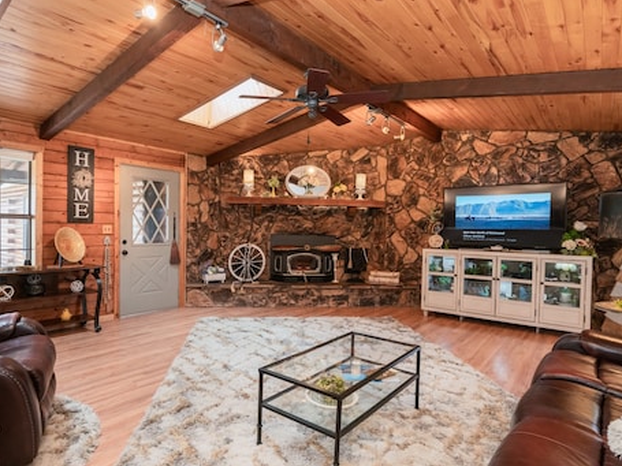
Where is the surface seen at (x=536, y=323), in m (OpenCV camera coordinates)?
(2.76, 1.11, 4.97)

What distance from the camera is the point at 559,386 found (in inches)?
81.8

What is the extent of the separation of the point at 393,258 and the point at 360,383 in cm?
456

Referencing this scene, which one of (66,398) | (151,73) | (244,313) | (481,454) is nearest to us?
(481,454)

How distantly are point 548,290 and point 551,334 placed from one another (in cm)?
54

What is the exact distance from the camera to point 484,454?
7.33 feet

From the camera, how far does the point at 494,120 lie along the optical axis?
5.10m

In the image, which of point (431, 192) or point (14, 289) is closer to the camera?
point (14, 289)

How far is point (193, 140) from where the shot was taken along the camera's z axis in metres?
5.42

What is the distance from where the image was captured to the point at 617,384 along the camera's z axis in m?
2.12

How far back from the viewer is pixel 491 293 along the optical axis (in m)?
5.28

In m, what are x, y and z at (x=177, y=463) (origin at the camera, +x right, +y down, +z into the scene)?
(-0.72, 1.23, 1.99)

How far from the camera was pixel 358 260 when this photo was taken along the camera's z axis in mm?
6609

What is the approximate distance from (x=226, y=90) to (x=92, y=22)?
1.49 m

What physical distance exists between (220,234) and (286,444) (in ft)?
14.8

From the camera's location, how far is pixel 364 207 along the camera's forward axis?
6330mm

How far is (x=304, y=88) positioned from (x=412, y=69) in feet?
4.50

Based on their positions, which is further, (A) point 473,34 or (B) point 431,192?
(B) point 431,192

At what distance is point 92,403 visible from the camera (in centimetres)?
260

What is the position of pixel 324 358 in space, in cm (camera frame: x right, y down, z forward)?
(9, 91, 278)

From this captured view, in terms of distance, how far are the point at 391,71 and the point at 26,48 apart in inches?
126

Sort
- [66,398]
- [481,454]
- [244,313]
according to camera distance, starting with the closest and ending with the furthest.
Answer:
[481,454], [66,398], [244,313]

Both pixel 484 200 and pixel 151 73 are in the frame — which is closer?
pixel 151 73
